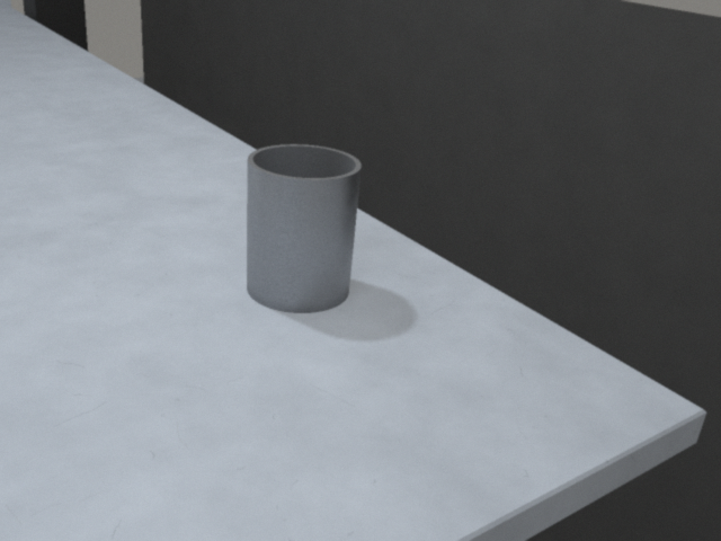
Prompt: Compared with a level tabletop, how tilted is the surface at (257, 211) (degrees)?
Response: 89°.

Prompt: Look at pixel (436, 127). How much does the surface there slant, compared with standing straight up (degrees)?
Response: 0°.

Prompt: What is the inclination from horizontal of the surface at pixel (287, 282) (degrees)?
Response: 89°.

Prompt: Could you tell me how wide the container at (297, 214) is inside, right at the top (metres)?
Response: 0.080 m.

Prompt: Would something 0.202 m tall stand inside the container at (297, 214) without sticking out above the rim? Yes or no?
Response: No.

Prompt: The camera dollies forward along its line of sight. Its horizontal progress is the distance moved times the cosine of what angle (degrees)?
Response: 26°.

